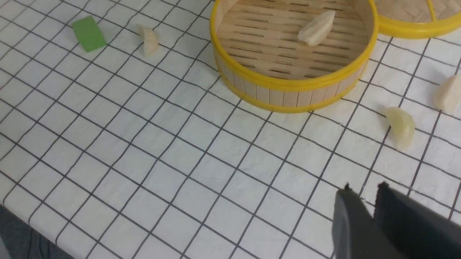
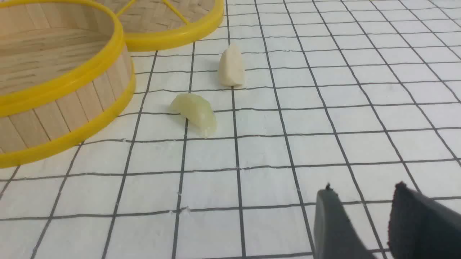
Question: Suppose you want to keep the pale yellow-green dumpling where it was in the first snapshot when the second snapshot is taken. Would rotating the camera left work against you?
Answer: No

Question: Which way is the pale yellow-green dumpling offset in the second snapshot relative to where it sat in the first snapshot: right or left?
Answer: Left

